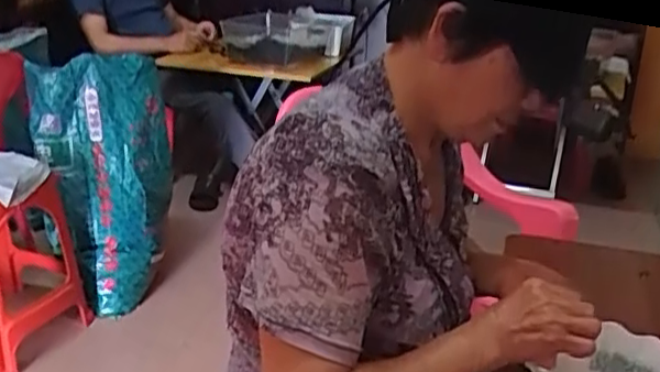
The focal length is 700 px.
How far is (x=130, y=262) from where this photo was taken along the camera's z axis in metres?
1.688

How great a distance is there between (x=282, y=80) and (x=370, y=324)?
1412 millimetres

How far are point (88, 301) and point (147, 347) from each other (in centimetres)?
23.7

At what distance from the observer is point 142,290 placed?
1680 mm

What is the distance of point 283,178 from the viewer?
0.650 metres

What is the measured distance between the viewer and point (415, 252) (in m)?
0.711

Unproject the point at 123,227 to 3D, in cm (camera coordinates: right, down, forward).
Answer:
(-49.6, 9.9, 168.8)

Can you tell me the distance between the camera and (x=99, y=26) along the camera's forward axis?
7.355ft

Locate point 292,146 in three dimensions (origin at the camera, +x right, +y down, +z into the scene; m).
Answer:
(-0.036, -0.037, 0.665)

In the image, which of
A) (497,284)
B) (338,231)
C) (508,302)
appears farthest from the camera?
(497,284)

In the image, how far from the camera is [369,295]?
65.9 cm

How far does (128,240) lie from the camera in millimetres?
1694

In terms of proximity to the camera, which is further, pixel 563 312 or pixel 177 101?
pixel 177 101

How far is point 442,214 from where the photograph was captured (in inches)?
31.33

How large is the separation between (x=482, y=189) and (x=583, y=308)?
2.134ft

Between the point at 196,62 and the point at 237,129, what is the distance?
381 millimetres

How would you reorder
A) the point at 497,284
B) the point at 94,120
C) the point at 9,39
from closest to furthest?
the point at 497,284, the point at 94,120, the point at 9,39

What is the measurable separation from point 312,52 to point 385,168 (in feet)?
4.775

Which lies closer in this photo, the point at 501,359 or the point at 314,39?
the point at 501,359

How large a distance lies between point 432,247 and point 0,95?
1297mm

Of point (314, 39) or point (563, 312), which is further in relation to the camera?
point (314, 39)

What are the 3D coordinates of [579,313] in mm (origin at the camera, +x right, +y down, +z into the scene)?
(241, 123, 680)

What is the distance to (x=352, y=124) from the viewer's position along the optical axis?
667 mm
